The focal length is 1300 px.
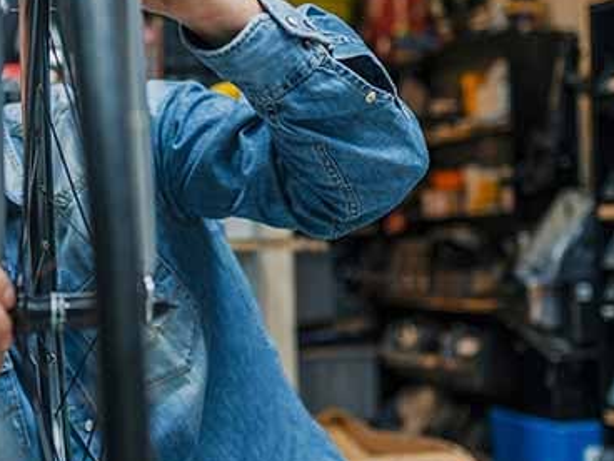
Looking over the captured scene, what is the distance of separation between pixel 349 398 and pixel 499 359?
511mm

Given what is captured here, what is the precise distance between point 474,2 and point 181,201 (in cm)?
422

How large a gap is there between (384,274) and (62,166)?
4.53 metres

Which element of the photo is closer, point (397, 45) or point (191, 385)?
point (191, 385)

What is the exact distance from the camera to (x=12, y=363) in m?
1.34

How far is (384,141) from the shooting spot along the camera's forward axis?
1.26m

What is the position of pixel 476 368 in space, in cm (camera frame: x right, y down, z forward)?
(57, 47, 455)

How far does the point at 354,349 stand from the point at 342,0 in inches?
73.2

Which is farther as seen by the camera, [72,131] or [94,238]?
[72,131]

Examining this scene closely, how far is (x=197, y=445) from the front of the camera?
1.40 meters

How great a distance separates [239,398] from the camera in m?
1.43

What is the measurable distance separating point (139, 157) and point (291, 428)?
716 millimetres

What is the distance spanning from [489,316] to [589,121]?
43.9 inches

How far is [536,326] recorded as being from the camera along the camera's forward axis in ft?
13.1

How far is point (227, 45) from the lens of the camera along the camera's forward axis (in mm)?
1134

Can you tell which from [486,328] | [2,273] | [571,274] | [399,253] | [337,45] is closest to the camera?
[2,273]

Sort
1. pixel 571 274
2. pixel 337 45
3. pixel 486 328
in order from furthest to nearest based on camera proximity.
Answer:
pixel 486 328 > pixel 571 274 > pixel 337 45

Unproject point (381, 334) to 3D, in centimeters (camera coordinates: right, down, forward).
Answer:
(33, 46, 592)

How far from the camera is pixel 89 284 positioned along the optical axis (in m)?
1.27

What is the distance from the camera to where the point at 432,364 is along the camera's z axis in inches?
195

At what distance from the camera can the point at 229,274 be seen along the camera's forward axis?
1.48 metres

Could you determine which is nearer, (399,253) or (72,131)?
(72,131)

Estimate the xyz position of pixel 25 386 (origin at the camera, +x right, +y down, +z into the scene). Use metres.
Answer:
(-0.28, 0.16, 1.29)
